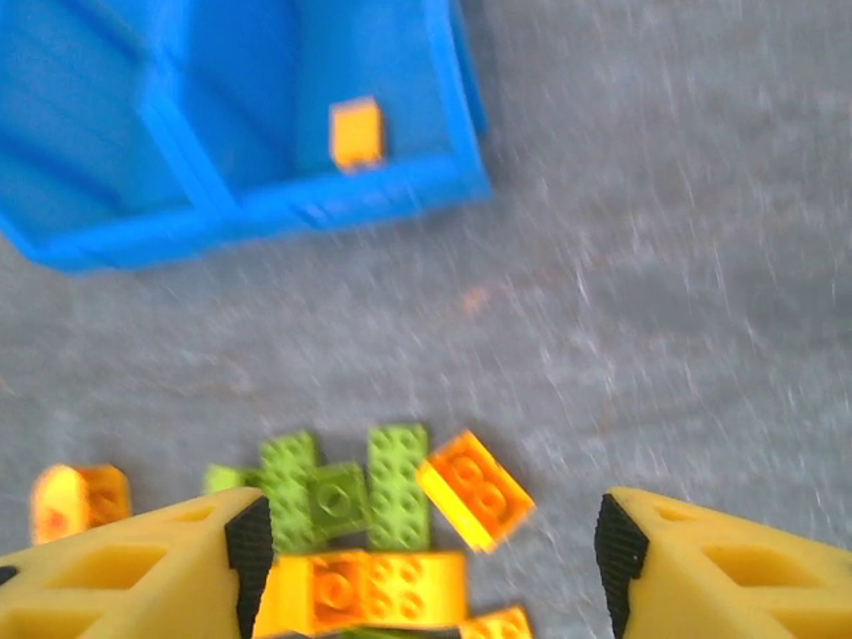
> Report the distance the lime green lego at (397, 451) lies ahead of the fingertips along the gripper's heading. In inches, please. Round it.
Around 6 inches to go.
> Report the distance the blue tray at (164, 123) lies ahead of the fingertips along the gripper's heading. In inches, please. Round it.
Around 8 inches to go.
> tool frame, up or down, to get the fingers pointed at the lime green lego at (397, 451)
It's down in the gripper's frame.
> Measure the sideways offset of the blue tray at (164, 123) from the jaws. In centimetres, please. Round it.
My estimate is 14 centimetres to the left.
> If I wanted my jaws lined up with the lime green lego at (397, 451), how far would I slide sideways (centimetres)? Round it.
Approximately 2 centimetres to the left.
